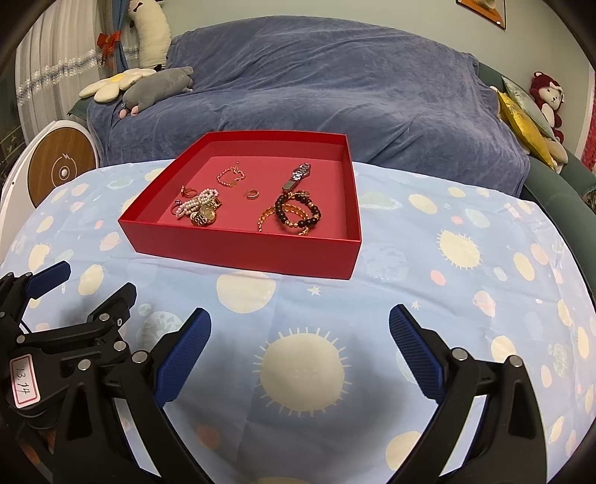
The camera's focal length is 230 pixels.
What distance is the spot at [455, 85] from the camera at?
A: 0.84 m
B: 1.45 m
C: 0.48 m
A
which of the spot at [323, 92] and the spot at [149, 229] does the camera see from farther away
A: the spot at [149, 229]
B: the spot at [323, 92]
B
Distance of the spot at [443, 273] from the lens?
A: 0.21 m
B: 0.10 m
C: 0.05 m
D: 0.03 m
A
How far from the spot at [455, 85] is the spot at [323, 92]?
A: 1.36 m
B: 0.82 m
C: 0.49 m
B
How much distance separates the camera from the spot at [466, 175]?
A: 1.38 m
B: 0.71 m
B
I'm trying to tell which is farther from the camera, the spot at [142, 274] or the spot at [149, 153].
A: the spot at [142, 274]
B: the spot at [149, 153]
B
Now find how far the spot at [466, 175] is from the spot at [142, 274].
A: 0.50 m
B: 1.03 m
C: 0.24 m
B
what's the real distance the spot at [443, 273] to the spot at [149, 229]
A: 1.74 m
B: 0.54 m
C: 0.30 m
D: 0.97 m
C
